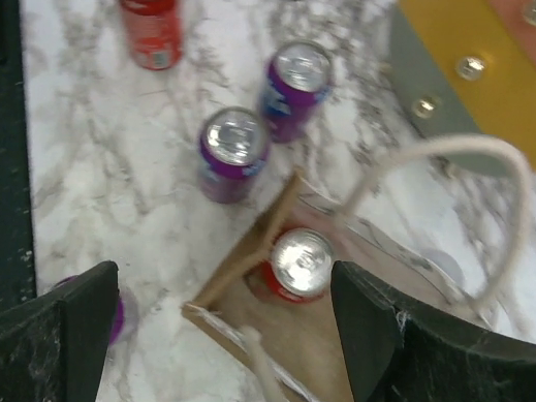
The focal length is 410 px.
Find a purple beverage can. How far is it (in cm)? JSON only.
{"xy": [300, 71], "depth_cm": 36.7}
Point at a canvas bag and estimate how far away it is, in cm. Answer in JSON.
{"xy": [300, 333], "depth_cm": 42.7}
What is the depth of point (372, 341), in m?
0.106
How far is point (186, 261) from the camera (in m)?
0.431
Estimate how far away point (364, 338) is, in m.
0.113
